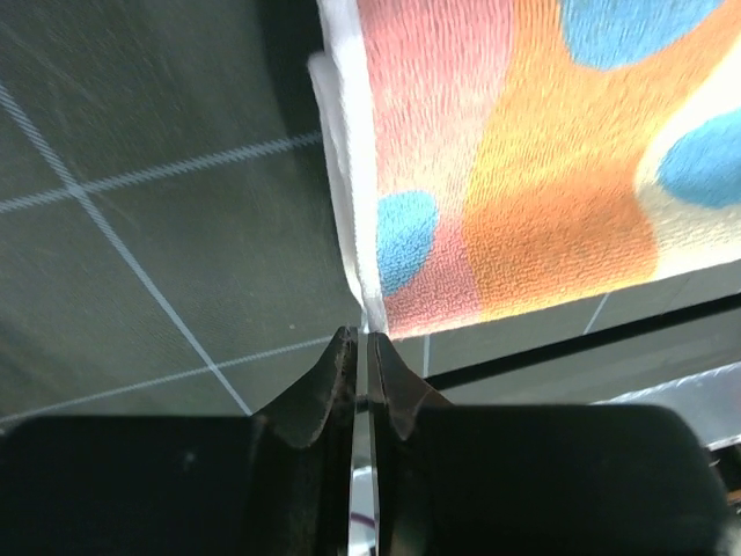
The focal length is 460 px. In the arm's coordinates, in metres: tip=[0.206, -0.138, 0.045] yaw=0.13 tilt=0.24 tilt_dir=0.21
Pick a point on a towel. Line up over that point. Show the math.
Towel: at (534, 155)
Where the gripper would land: (338, 257)
Gap right in the picture ≈ 0.059 m
Gap up in the picture ≈ 0.048 m
Picture right, in the arm's axes = (cos(yaw), sin(yaw)) = (cos(0.13), sin(0.13)) = (0.992, 0.130)
Picture up, in the arm's axes = (-sin(yaw), cos(yaw)) = (-0.130, 0.992)
Move = gap right * picture right + gap up * picture up = 0.059 * (0.992, 0.130) + 0.048 * (-0.130, 0.992) = (0.052, 0.055) m
Goal = tip + move = (0.206, -0.138) + (0.052, 0.055) = (0.258, -0.083) m
Length of the move = sqrt(0.052^2 + 0.055^2) = 0.076 m
Lined up to begin with (within 0.02 m)? 0.076 >= 0.02, so no
